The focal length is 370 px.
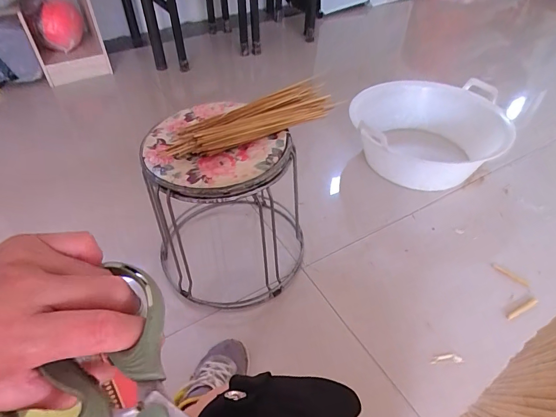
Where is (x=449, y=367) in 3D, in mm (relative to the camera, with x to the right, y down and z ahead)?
(343, 318, 738)

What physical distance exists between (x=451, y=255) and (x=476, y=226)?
0.158m

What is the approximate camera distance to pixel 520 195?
1.126 m

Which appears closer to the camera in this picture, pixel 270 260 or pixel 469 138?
pixel 270 260

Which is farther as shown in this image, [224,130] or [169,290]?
[169,290]

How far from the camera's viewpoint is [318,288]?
86.7cm

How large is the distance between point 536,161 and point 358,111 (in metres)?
0.631

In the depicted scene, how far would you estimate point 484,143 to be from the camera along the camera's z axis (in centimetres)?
129.3

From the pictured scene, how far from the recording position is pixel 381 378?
0.735 meters

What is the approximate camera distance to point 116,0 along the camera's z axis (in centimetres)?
180.9

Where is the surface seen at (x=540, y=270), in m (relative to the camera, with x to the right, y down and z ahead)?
(0.635, 0.150, 0.892)

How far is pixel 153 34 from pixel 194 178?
1.328m

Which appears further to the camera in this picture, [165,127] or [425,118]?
[425,118]

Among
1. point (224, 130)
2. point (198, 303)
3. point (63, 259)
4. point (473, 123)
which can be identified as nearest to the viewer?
point (63, 259)

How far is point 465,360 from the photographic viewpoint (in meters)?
0.742

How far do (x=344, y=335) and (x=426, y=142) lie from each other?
86.1cm

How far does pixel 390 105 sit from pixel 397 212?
1.501ft

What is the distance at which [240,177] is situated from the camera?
2.134 ft

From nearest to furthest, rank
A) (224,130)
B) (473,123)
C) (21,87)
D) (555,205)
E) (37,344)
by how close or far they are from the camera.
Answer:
(37,344) → (224,130) → (555,205) → (473,123) → (21,87)

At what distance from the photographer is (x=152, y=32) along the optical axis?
65.84 inches

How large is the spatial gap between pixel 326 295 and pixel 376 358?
16.8cm

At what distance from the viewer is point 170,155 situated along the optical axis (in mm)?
678

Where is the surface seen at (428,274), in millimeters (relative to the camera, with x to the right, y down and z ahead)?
(362, 159, 884)
